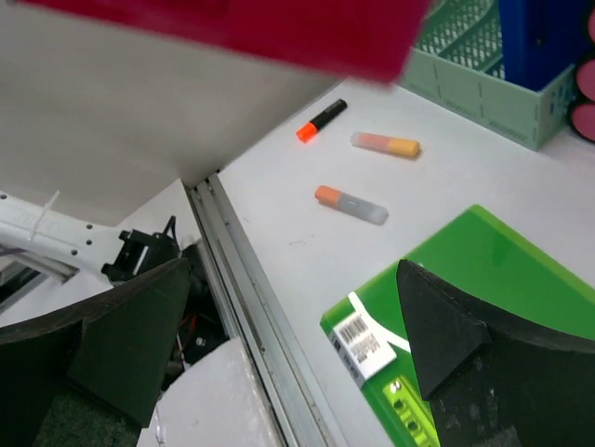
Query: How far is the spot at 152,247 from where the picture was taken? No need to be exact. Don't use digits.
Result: four hundred fifty-six millimetres
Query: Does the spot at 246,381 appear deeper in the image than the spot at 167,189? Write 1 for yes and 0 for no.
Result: 0
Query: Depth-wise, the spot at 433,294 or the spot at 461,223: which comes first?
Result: the spot at 433,294
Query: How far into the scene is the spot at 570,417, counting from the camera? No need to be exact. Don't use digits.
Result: fifty-six millimetres
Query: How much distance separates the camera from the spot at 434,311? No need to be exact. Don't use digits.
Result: one hundred five millimetres
